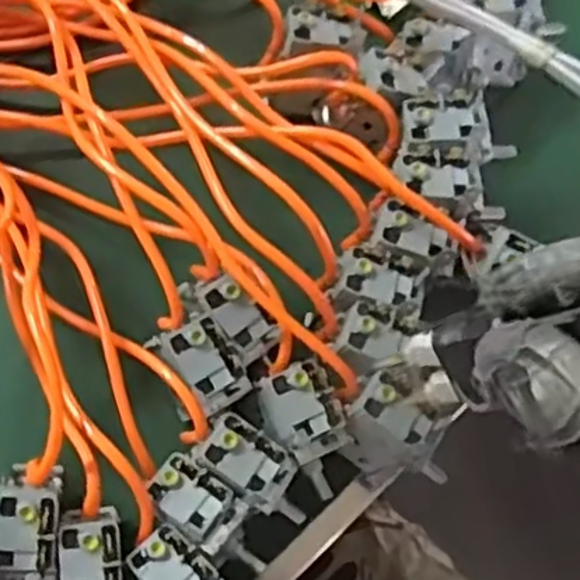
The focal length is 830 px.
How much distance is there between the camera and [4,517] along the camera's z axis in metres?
0.30

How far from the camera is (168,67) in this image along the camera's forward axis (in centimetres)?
37.3

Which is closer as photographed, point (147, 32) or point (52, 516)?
point (52, 516)

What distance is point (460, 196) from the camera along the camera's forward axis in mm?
364

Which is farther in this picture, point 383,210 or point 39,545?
point 383,210

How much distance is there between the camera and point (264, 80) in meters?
0.38

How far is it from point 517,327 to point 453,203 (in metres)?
0.10

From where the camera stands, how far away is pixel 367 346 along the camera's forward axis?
0.34 meters

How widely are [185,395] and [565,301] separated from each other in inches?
5.62

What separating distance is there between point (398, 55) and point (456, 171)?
0.06 m

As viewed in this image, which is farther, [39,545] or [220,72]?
[220,72]

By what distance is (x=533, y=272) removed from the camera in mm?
278

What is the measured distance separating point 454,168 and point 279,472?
14.9cm

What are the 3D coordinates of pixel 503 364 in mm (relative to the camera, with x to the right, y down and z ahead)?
(67, 24, 269)

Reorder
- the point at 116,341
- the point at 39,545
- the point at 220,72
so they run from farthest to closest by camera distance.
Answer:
the point at 220,72, the point at 116,341, the point at 39,545

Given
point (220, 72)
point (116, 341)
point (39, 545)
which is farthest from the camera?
point (220, 72)

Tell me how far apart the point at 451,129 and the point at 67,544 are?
23.3 centimetres

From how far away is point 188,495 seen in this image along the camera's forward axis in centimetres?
31.5

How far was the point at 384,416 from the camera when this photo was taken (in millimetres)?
329

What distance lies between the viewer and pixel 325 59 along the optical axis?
0.38 metres

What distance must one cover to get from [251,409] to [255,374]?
1.6cm

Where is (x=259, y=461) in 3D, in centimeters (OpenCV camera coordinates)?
(-1.2, 6.7, 32.2)

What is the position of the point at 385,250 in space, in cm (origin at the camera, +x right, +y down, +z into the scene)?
(3.9, -1.6, 35.3)
